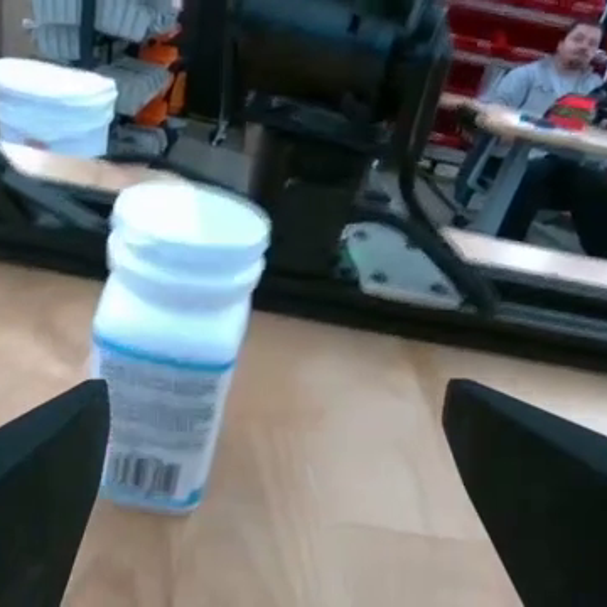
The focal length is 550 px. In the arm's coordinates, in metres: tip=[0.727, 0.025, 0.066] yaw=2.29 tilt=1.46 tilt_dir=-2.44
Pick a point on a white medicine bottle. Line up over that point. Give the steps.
White medicine bottle: at (172, 344)
Spot straight below the gripper: (225, 597)
Error right in the image ≈ -0.022 m
Error up in the image ≈ 0.018 m
Image right, in the arm's axes = (cos(yaw), sin(yaw)) = (cos(2.29), sin(2.29)) = (-0.659, 0.752)
Image up, in the arm's axes = (-sin(yaw), cos(yaw)) = (-0.752, -0.659)
Move = error right · image right + error up · image up = -0.022 · (-0.659, 0.752) + 0.018 · (-0.752, -0.659) = (0.001, -0.028) m
New position = tip + move = (0.727, 0.025) + (0.001, -0.028) = (0.728, -0.003) m
Length of the move = √(0.001² + (-0.028)²) = 0.028 m
Lined up to begin with (within 0.02 m)? 0.028 ≥ 0.02, so no
